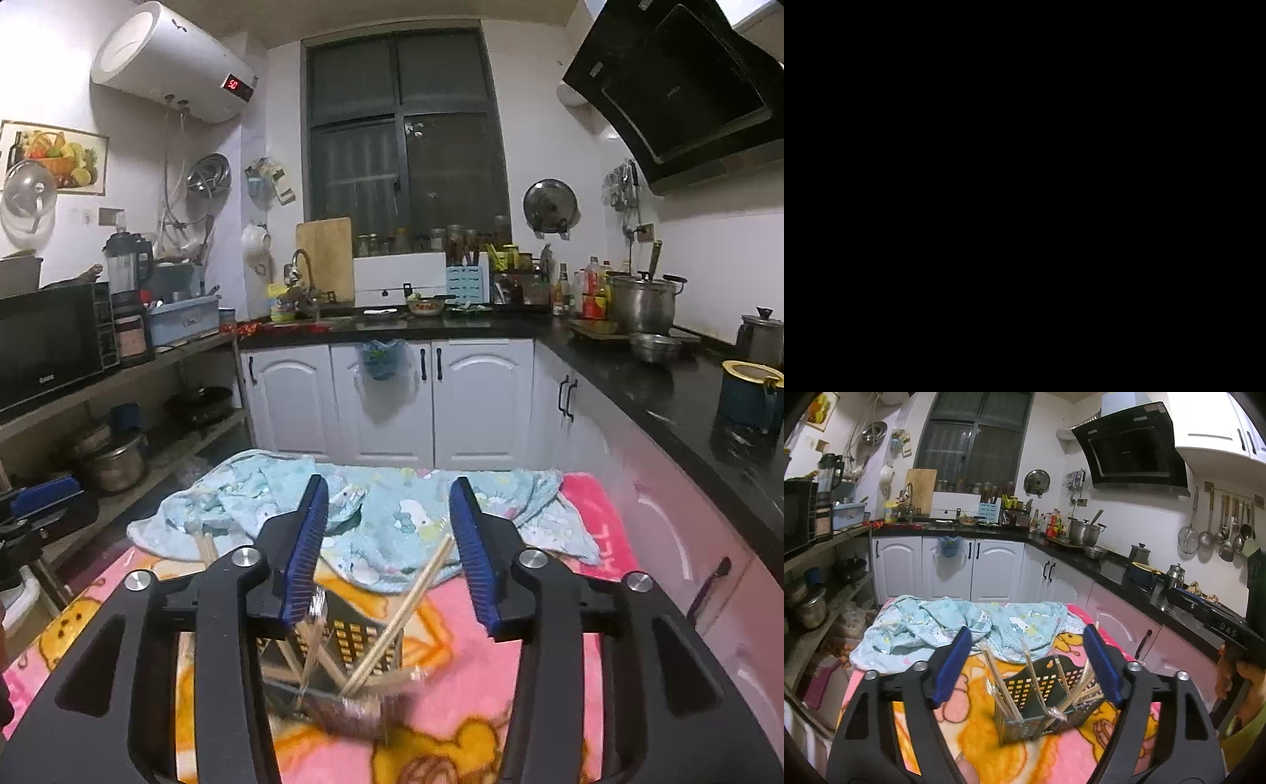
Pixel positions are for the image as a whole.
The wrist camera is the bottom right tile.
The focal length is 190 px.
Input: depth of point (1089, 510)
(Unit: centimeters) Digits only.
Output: 156.6
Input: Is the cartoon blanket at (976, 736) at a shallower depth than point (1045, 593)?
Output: Yes
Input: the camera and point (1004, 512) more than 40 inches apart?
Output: Yes
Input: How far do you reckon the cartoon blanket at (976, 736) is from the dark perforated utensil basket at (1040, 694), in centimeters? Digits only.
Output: 14.8
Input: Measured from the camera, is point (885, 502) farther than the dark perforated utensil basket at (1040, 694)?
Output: Yes
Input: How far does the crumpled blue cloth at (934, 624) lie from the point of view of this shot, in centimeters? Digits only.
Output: 47.5
